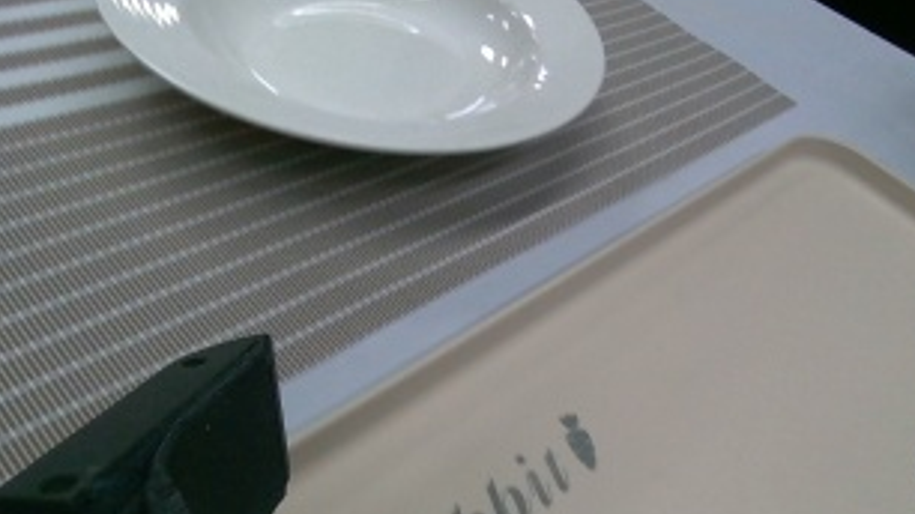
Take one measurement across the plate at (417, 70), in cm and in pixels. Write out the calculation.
Real size: about 17.9 cm
Opposite edges: (156, 71), (602, 71)
Size in pixels = 602 - 156 = 446 px
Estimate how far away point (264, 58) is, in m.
0.284
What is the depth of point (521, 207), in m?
0.279
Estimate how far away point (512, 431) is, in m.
0.206
